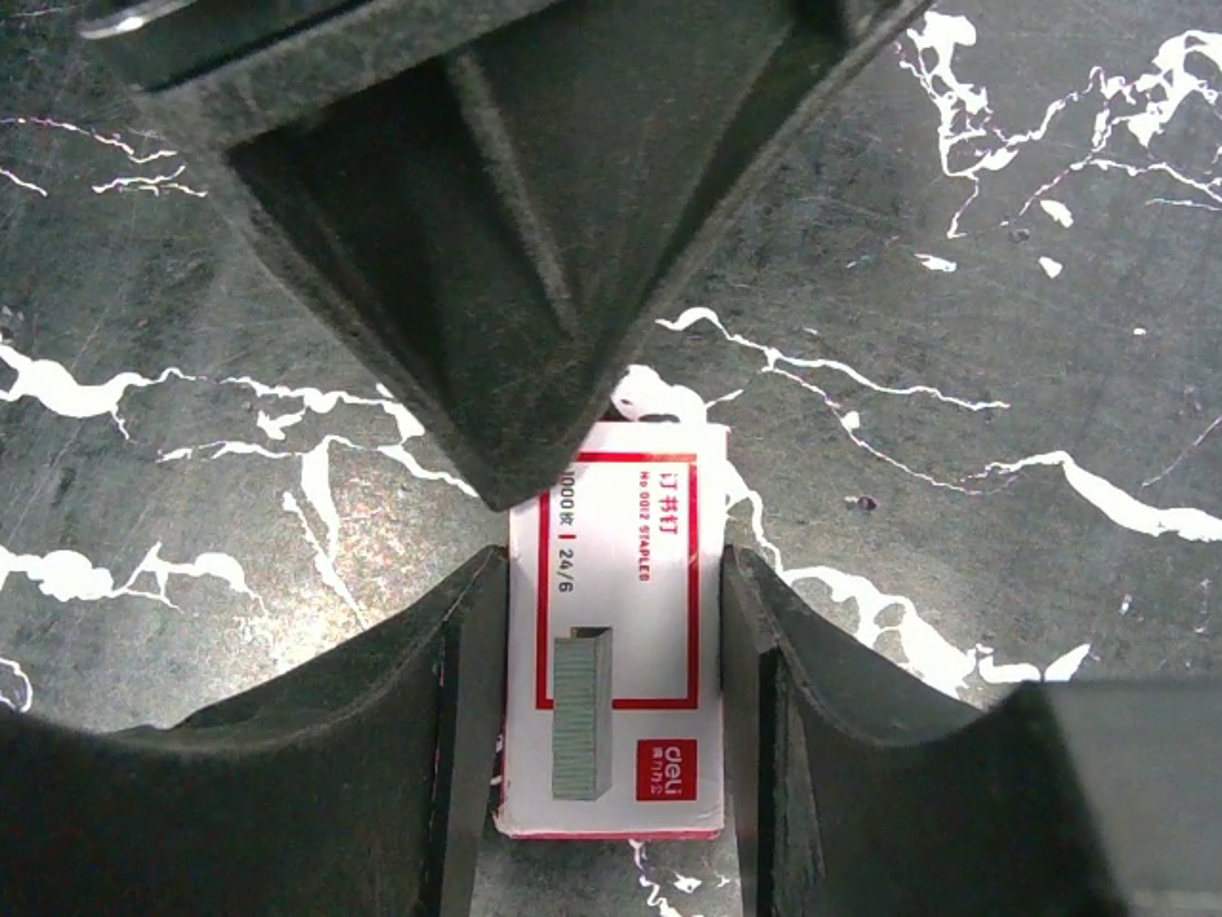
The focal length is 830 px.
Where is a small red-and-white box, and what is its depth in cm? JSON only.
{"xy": [625, 660], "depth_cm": 13.8}
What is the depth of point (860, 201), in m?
0.166
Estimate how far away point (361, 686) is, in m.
0.083
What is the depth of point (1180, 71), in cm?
17.4
